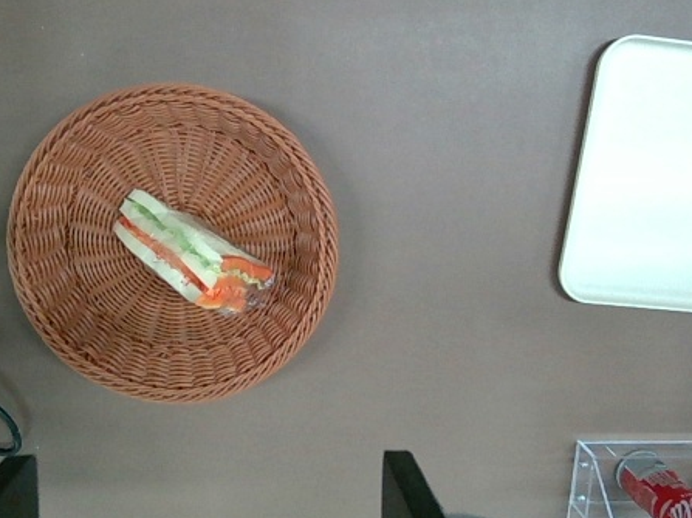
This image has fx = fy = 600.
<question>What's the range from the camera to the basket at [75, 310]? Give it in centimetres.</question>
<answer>roughly 55.1cm</answer>
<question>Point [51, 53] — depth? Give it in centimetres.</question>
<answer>roughly 52.2cm</answer>
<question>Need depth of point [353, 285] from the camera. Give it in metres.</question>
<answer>roughly 0.610m</answer>
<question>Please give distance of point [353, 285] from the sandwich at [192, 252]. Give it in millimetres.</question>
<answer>roughly 193mm</answer>
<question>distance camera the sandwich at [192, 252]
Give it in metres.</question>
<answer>roughly 0.470m</answer>
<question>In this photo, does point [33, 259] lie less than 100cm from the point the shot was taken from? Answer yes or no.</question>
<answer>yes</answer>
